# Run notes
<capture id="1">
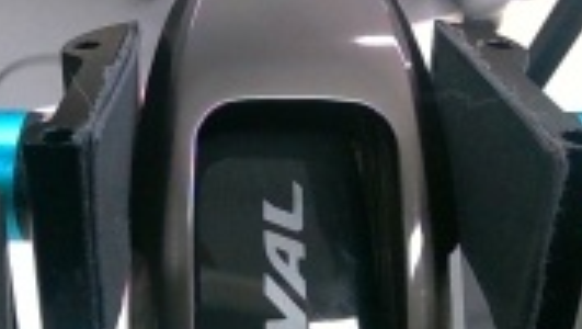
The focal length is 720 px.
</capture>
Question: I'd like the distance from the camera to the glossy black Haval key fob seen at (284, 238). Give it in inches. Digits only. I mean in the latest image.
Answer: 3.5

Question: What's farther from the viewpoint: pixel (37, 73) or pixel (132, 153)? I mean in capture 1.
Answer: pixel (37, 73)

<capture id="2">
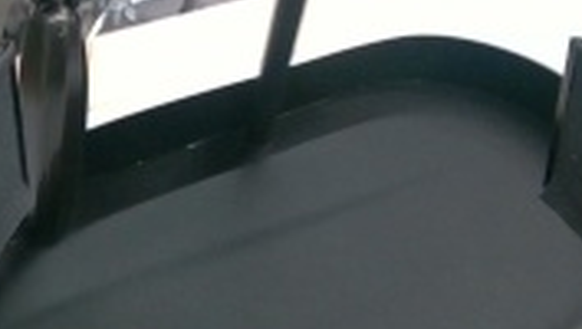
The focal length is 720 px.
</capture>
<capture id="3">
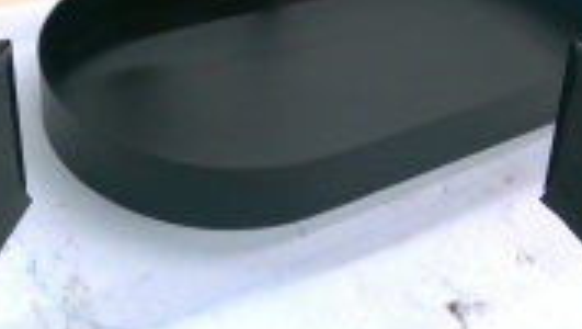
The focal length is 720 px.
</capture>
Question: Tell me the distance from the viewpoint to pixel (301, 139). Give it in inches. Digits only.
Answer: 11.9

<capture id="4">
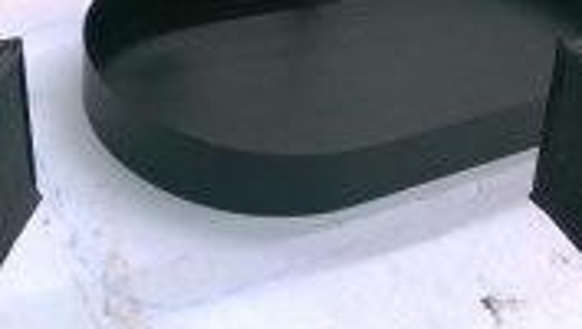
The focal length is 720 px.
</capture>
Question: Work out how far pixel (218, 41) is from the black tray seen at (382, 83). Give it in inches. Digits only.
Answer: 3.2

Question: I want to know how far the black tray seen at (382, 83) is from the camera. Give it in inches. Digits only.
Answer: 13.4

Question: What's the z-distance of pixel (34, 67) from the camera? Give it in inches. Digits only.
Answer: 12.1

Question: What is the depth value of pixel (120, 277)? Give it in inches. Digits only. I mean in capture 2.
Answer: 10.5

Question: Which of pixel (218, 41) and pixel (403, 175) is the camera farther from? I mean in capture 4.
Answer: pixel (218, 41)

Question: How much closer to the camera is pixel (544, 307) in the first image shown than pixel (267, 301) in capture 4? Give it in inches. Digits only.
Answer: 6.1

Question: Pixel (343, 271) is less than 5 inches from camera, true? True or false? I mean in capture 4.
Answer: false

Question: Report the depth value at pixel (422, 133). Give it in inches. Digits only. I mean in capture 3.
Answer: 10.9

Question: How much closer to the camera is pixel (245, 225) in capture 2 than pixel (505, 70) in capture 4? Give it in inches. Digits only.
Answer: 2.8

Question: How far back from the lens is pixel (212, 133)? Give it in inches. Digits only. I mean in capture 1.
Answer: 3.6

